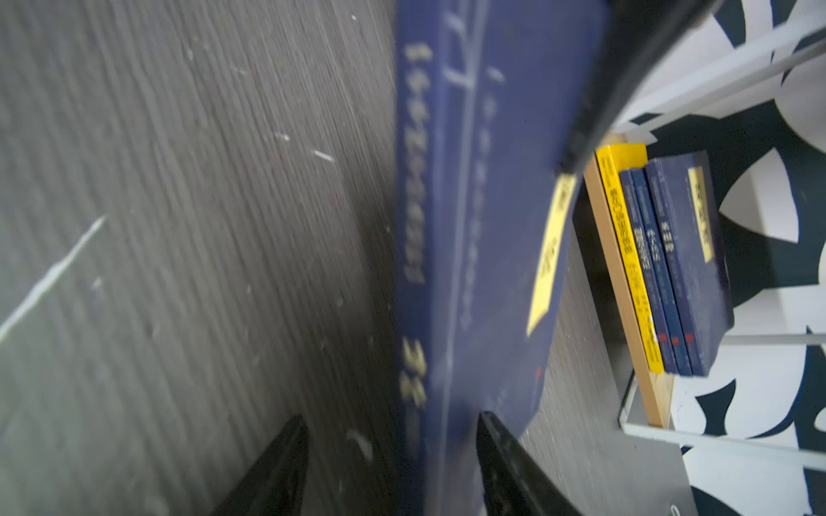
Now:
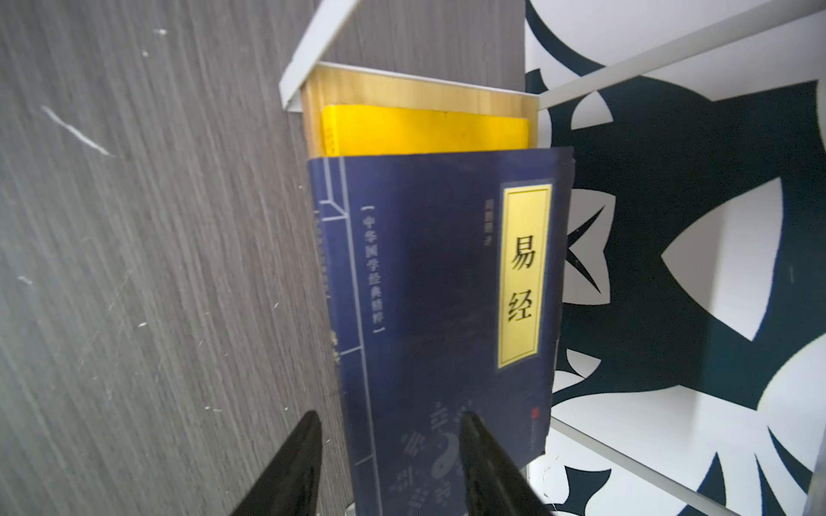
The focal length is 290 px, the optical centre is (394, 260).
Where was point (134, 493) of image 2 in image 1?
[560, 388]
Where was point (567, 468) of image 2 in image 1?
[697, 398]
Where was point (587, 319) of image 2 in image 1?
hidden
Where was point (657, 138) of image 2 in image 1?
[692, 144]
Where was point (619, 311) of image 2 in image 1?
hidden
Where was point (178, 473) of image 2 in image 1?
[568, 377]
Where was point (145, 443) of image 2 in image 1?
[556, 354]
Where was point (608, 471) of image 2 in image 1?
[733, 381]
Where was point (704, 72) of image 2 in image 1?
[710, 104]
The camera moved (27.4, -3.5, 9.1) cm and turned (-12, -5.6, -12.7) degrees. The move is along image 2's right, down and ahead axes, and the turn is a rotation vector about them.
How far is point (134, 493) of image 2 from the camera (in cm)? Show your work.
Same point in image 1: (560, 388)
Lens distortion: small, but non-square pixels can throw off triangulation
Estimated depth ≈ 14.9 cm
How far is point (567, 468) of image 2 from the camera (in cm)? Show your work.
Same point in image 1: (697, 398)
Lens distortion: small, but non-square pixels can throw off triangulation
Estimated depth ≈ 38.7 cm
